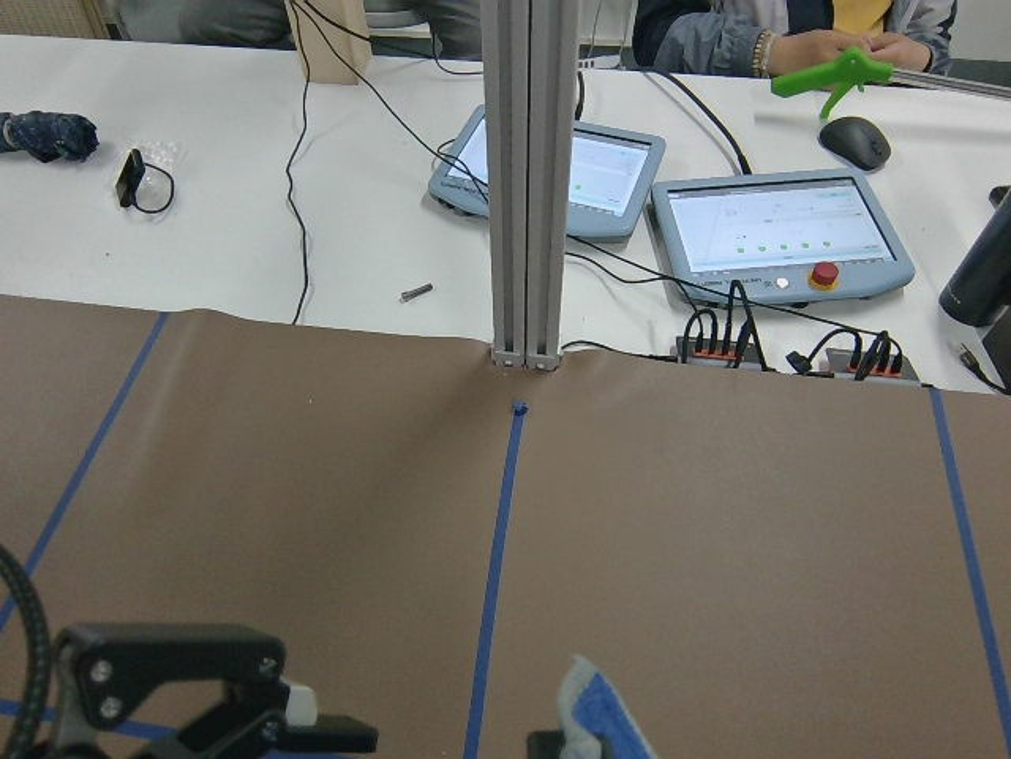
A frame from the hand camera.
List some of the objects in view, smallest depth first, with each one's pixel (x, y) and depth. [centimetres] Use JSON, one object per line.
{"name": "metal screw", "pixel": [111, 707], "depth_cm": 29.0}
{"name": "aluminum profile post", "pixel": [529, 46], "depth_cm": 47.0}
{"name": "power strip", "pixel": [749, 361], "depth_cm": 79.3}
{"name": "power strip", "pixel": [838, 364], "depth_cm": 83.1}
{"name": "green clamp", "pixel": [852, 68], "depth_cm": 106.0}
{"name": "black computer mouse", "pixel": [858, 141], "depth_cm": 107.0}

